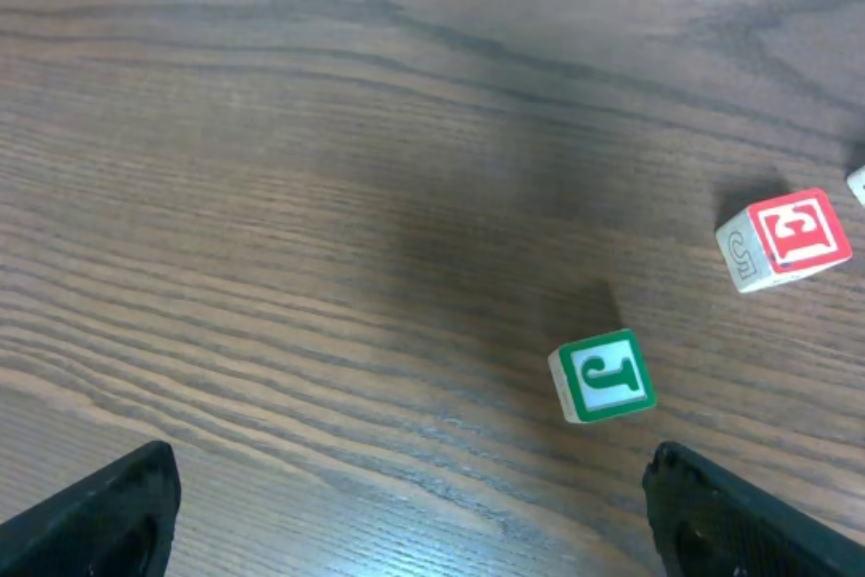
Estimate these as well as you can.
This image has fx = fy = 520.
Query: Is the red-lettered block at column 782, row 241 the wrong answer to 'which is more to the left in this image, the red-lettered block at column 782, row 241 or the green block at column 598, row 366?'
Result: yes
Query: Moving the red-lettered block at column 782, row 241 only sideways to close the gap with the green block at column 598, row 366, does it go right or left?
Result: left
